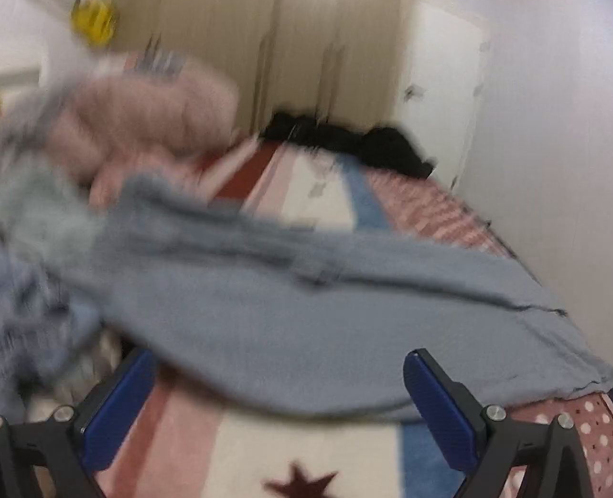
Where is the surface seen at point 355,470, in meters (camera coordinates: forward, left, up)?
(0.164, -0.039, -0.157)

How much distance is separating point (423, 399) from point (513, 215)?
2.302 metres

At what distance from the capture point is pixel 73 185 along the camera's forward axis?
0.396 metres

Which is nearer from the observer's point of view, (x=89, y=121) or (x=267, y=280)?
(x=267, y=280)

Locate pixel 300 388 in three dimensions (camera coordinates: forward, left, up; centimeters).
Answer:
(22.1, 0.3, -11.4)

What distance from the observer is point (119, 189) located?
39.2 cm

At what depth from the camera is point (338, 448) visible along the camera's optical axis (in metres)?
0.179

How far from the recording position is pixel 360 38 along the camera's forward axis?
1571mm

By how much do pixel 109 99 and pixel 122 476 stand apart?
624 mm

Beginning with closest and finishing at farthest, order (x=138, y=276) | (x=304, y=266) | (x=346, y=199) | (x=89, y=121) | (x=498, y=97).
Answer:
(x=138, y=276) < (x=304, y=266) < (x=89, y=121) < (x=346, y=199) < (x=498, y=97)

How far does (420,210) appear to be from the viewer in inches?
27.00

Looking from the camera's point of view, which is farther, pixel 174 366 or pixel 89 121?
pixel 89 121

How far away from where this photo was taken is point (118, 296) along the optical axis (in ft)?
0.861

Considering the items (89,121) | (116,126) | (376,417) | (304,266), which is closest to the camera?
(376,417)

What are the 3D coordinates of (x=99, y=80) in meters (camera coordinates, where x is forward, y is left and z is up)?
(0.408, 0.406, 0.352)

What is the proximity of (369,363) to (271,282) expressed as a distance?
14.7 centimetres

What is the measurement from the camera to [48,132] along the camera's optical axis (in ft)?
1.097

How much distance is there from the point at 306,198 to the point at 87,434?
23.17 inches

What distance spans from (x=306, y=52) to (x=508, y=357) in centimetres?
197.5

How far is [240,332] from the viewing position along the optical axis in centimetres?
26.7

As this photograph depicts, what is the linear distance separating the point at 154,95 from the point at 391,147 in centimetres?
73.8

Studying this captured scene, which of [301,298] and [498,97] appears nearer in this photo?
[301,298]

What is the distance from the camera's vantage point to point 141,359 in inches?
3.74
